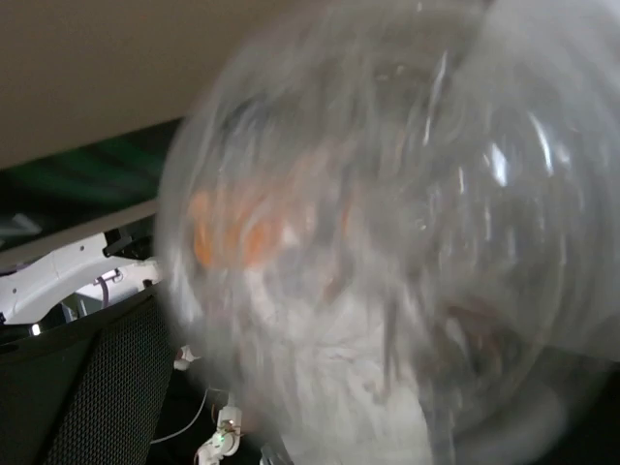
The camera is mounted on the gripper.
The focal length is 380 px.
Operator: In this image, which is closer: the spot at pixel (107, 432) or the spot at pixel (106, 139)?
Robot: the spot at pixel (106, 139)
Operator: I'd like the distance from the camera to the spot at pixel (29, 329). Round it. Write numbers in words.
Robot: fifty-six centimetres
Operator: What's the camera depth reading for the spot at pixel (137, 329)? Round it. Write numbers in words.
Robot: ten centimetres
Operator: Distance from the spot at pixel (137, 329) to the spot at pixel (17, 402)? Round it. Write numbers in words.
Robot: four centimetres
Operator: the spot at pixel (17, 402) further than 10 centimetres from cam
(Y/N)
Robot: N
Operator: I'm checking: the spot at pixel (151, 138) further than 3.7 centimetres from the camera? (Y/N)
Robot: Y
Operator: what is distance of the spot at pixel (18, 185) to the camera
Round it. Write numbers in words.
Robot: six centimetres
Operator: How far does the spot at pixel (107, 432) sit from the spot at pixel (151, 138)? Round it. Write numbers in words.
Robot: seven centimetres
